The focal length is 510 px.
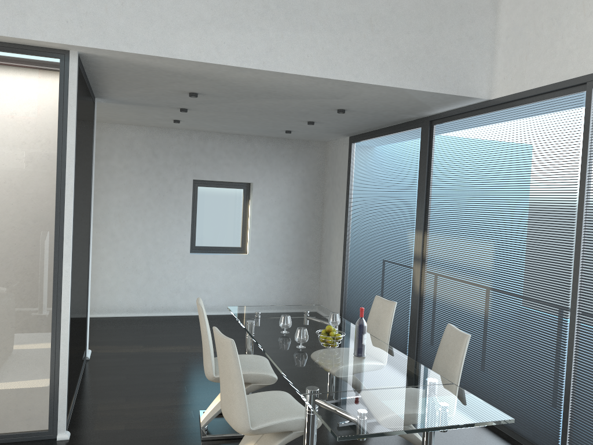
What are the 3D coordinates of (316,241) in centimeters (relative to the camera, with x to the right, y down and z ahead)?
(32, 31, 813)

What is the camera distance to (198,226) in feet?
25.5

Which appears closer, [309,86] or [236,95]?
[309,86]

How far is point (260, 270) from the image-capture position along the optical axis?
25.8 feet

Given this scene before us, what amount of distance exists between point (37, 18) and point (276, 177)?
481 centimetres

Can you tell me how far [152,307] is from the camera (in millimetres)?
7412

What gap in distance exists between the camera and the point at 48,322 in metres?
3.56

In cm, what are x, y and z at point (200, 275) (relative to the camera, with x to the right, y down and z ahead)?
(-143, 78, 760)

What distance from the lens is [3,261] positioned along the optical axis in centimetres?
345

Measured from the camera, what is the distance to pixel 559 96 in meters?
3.71

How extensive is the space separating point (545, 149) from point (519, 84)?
61 cm

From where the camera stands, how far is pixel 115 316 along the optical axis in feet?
23.7

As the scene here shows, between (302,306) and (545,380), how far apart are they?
2188mm

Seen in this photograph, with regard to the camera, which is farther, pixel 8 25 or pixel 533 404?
pixel 533 404

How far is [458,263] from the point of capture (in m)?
4.77

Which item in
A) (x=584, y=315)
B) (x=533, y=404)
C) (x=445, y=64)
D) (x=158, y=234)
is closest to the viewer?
(x=584, y=315)

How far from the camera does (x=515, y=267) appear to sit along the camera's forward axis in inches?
159

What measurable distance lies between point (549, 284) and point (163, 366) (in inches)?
145

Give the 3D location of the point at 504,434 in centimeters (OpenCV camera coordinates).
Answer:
(164, 167, 406)

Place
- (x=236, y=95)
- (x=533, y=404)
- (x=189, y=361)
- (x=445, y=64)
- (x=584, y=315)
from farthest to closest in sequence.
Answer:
(x=189, y=361) → (x=236, y=95) → (x=445, y=64) → (x=533, y=404) → (x=584, y=315)

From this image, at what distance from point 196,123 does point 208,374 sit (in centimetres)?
389

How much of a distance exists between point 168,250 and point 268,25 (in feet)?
14.6

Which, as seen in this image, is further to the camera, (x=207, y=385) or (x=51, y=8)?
(x=207, y=385)
